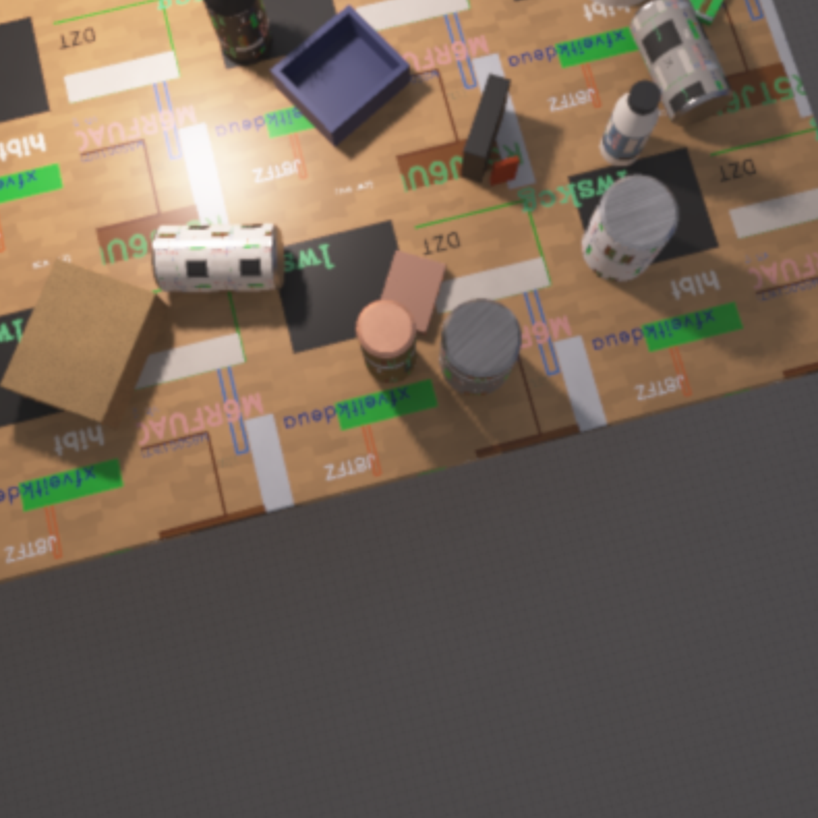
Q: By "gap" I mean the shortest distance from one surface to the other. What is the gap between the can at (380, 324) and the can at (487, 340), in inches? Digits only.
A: 0.9
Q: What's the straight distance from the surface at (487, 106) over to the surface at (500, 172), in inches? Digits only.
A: 2.6
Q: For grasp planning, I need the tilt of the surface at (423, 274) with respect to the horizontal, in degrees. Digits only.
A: 0
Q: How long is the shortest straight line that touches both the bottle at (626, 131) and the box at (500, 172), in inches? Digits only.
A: 3.8
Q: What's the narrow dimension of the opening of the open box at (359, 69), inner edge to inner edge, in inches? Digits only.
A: 3.2
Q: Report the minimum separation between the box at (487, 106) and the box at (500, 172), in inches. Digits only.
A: 0.3
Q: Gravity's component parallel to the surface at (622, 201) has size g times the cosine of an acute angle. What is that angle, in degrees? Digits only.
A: 90
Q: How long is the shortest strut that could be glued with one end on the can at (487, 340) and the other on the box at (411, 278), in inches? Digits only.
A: 0.8
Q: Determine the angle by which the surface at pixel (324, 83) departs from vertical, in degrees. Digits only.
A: 90
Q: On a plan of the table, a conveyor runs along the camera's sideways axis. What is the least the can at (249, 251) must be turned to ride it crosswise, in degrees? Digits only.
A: 87
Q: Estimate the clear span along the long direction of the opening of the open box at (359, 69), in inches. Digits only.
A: 3.8
